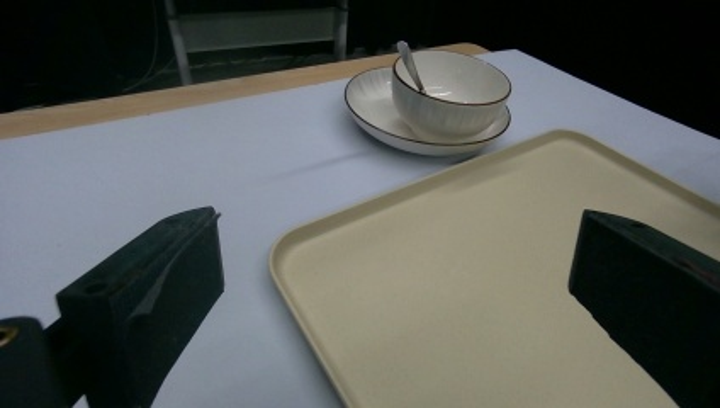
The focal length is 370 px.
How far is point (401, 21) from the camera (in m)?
2.129
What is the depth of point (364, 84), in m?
0.438
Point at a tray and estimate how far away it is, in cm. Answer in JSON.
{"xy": [421, 277], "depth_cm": 26.0}
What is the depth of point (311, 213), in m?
0.303
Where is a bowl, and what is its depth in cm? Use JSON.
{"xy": [450, 113], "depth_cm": 32.4}
